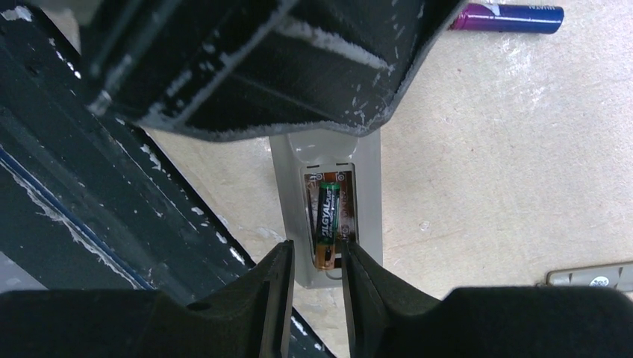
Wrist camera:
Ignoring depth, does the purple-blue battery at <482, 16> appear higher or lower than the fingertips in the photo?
higher
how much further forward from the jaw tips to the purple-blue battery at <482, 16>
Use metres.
0.051
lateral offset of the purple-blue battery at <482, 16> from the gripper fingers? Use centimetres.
6.5 right
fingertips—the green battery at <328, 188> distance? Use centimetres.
2.5
